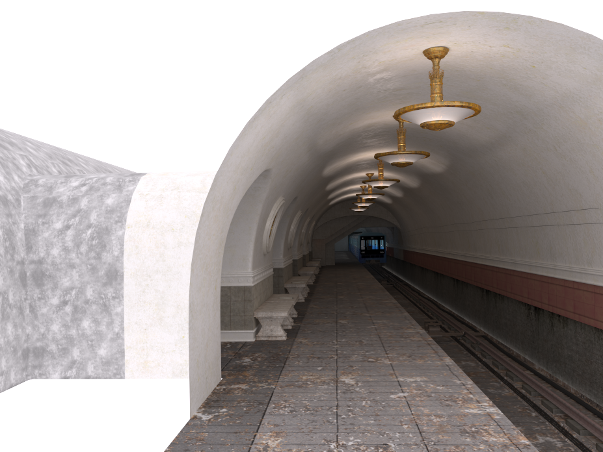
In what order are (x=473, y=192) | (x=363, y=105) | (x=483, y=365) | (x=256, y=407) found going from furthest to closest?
(x=473, y=192) → (x=483, y=365) → (x=363, y=105) → (x=256, y=407)

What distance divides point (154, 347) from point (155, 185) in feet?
7.36

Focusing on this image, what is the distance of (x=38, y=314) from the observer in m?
7.60

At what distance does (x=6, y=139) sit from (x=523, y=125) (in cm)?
811

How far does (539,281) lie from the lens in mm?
11657

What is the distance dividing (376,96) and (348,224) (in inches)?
1083

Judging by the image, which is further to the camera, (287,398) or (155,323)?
(155,323)

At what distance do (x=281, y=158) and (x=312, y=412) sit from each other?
4194mm

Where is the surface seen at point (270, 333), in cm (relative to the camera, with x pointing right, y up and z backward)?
(-54, -191, -1022)

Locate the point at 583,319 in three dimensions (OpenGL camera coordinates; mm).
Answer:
(4707, -1556, -9591)

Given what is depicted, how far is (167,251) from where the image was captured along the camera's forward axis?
7.54 m

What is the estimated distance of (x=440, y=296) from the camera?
23360 millimetres

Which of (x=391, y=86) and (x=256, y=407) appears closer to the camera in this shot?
(x=256, y=407)

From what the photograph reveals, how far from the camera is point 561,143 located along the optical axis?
8.49 m

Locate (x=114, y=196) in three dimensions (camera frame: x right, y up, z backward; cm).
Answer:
(-258, 41, -795)

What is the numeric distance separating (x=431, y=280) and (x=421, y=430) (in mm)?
20758

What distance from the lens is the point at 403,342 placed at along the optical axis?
9723 millimetres

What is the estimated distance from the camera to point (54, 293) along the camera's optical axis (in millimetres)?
7589

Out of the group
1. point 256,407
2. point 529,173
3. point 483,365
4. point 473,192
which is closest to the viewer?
point 256,407

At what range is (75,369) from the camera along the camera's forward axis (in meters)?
7.55

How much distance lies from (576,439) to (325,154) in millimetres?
7092

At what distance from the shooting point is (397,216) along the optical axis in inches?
1297
